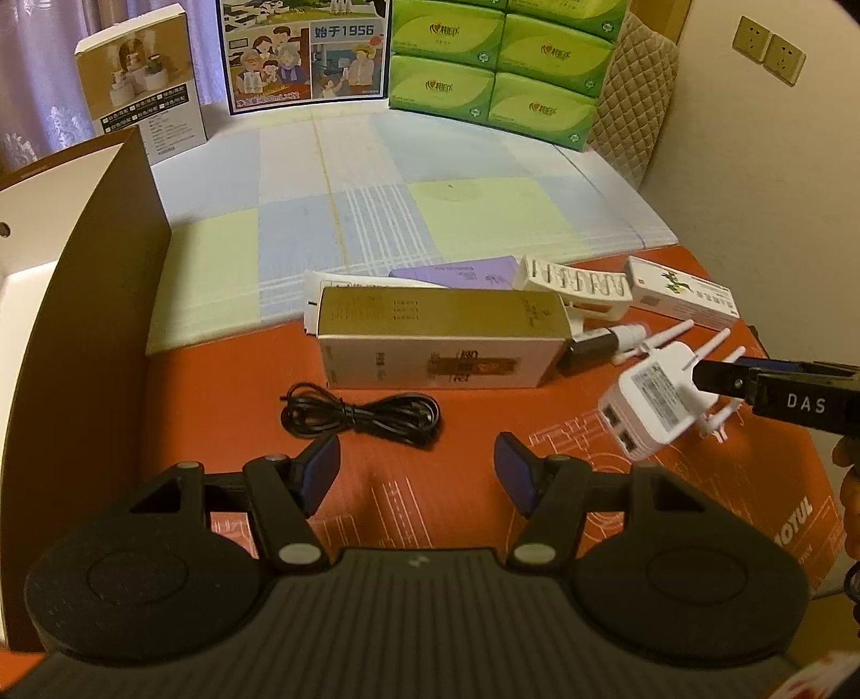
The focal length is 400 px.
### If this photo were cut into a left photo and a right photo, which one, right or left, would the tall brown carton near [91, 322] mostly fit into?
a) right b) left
b) left

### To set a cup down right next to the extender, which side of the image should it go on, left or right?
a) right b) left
a) right

